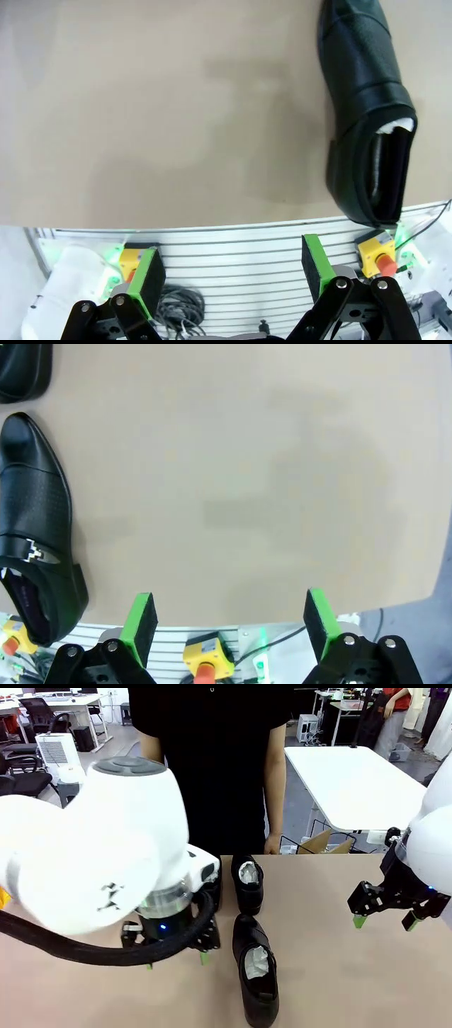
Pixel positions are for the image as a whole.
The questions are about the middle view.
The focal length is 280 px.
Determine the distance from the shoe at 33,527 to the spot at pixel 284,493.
about 27.2 centimetres
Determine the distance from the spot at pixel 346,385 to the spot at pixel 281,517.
about 15.9 centimetres
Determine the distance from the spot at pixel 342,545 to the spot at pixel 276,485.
about 10.8 centimetres
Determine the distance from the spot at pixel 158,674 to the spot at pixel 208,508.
about 48.6 centimetres
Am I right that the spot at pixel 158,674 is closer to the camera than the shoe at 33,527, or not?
nope
